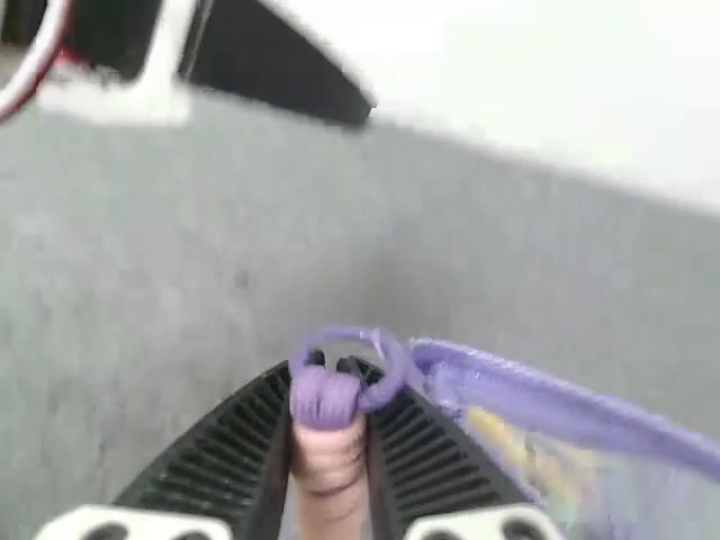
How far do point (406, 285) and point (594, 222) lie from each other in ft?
0.669

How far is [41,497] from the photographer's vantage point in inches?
10.16

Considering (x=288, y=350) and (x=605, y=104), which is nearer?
(x=288, y=350)

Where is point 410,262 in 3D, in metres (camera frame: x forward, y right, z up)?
(0.401, 0.031, 0.006)

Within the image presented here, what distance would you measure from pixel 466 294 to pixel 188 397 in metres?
0.209

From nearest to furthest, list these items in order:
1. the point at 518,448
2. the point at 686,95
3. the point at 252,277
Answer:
the point at 518,448 < the point at 252,277 < the point at 686,95

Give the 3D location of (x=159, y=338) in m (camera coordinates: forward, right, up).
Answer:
(0.329, -0.136, -0.044)

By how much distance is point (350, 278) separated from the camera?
382mm

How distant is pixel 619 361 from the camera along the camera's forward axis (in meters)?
0.364

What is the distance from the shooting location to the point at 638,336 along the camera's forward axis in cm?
38.3

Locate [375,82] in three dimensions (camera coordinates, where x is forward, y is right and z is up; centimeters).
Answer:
(49.6, 0.5, 18.3)

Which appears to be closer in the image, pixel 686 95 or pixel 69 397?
pixel 69 397

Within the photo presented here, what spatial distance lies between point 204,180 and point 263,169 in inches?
2.07

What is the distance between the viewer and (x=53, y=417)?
11.27 inches

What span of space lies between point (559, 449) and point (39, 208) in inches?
15.89

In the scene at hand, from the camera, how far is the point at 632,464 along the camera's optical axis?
11.59 inches

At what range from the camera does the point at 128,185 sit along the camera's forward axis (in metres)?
0.419

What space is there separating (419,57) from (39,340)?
1.244 ft

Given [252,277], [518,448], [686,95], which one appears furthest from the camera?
[686,95]

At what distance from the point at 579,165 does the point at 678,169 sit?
0.089 metres

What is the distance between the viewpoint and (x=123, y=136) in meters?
0.459

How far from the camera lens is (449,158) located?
0.503 m

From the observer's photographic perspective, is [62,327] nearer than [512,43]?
Yes
